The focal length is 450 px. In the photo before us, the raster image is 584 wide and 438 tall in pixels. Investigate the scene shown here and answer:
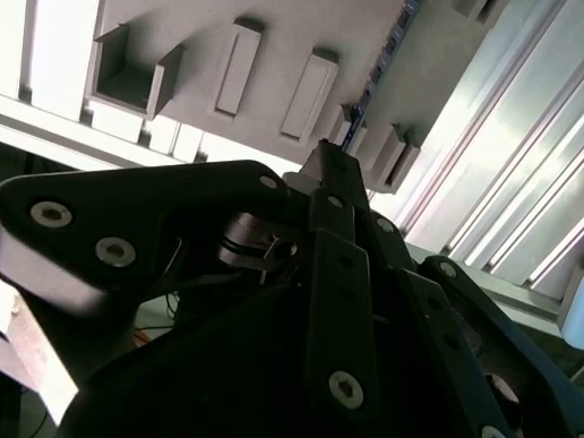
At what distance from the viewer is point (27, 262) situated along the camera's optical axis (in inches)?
2.78

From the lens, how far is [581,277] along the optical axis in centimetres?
32.1

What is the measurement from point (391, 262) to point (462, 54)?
0.196m

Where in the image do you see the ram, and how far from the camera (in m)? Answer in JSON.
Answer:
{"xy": [392, 46], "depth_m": 0.239}

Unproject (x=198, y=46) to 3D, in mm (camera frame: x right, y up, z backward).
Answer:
(-55, 101, -259)

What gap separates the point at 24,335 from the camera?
74 mm

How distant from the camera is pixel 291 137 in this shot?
0.279 meters

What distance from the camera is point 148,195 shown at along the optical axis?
90mm

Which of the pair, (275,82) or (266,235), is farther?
(275,82)

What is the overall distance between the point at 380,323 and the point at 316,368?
0.106ft

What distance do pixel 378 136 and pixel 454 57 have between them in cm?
6.4

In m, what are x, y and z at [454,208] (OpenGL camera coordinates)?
(0.118, 0.007, -0.322)

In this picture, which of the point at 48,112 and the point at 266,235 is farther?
the point at 48,112

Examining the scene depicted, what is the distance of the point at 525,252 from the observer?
0.341 meters

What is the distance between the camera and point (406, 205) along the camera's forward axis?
0.322 meters

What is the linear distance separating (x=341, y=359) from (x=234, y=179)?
52mm

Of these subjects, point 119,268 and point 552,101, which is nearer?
point 119,268

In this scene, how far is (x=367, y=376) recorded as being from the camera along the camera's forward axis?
70 millimetres
